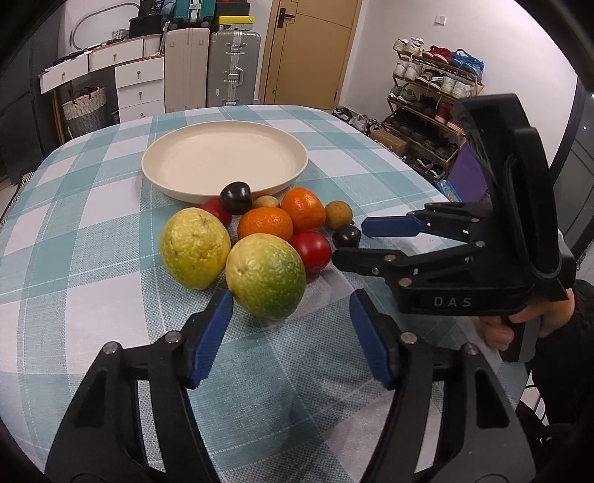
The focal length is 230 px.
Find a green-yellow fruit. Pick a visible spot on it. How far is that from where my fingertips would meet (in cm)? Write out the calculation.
Where the fingertips would meet: pixel (290, 293), depth ~ 13.1 cm
Green-yellow fruit: pixel (266, 277), depth ~ 13.5 cm
Forward = object depth - fingertip depth = 13.5 - 13.1 = 0.4 cm
Right of the fingertips ~ -1.5 cm
Down from the fingertips ~ -0.8 cm
Distance = sqrt(forward**2 + right**2 + down**2) = sqrt(0.4**2 + (-1.5)**2 + (-0.8)**2) = 1.7 cm
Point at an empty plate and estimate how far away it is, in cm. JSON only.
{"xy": [225, 160], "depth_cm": 32.1}
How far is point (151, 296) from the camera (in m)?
0.161
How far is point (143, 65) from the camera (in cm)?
106.9
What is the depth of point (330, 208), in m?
0.236
